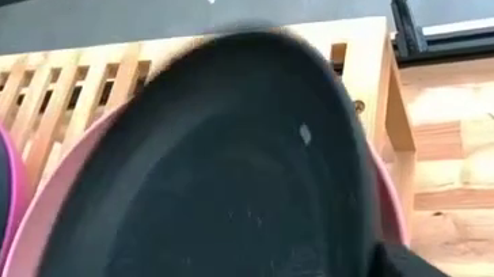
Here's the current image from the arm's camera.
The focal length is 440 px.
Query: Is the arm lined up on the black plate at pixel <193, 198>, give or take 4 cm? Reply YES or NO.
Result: NO.
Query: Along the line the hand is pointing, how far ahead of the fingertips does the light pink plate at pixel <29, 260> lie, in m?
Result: 0.100 m.
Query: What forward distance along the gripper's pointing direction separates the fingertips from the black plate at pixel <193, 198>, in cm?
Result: 8.5 cm.
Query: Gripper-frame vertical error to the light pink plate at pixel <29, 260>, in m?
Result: Down by 0.058 m.
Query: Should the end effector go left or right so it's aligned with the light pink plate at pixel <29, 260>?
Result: Left.
